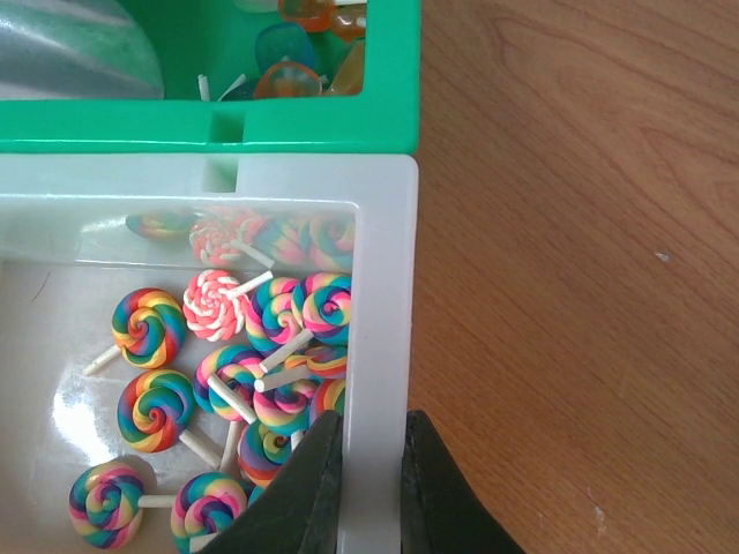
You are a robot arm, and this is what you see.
Input: Please estimate how far pixel (30, 238) lies from pixel (169, 366). Use inches.
Output: about 2.2 inches
Input: How far is pixel (405, 68) from where the picture was taken? Use inches.
Output: about 3.2 inches
Input: Find the depth of pixel (374, 79). Use inches.
Output: about 3.2 inches
Input: How far does the camera sit from pixel (669, 411)? Use inches.
Output: about 5.5 inches
Input: how far away is pixel (618, 454) from the camera in this shot
Use inches.
Output: about 5.5 inches
Input: How far back from the lens is pixel (169, 366)? Use inches.
Output: about 6.0 inches
